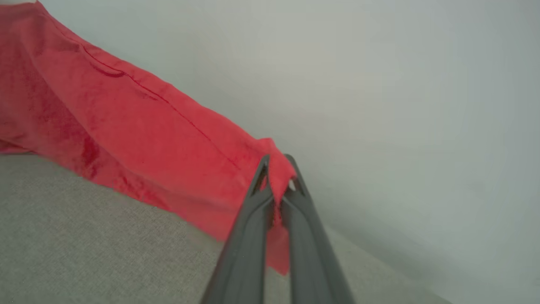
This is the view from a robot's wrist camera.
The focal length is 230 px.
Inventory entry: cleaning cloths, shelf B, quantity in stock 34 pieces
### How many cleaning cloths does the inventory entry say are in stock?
The entry says 34 pieces are in stock.

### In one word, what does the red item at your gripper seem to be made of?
Fabric

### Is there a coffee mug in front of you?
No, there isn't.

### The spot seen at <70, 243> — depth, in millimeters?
204 mm

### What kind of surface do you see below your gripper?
A plain greyish, finely speckled surface

